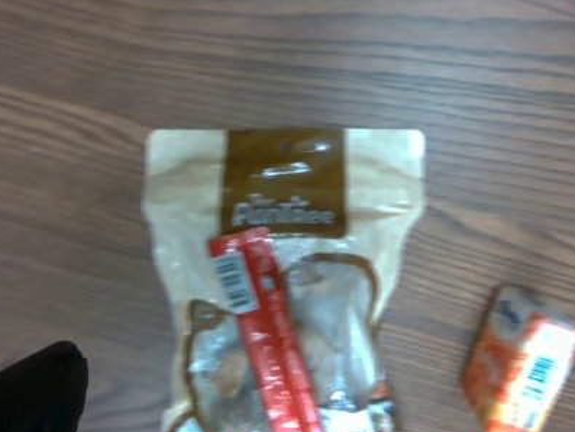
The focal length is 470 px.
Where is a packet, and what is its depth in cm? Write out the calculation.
Location: (523, 355)
Opposite edges: (473, 351), (562, 386)
Size in pixels = sqrt((562 - 473)^2 + (386 - 351)^2) = 96 px
Actual size: about 5.3 cm
Depth = focal length * actual size / size in pixels = 470 * 5.3 / 96 = 25.9 cm
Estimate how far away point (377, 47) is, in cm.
26.6
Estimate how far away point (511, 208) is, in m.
0.28
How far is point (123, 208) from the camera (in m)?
0.28
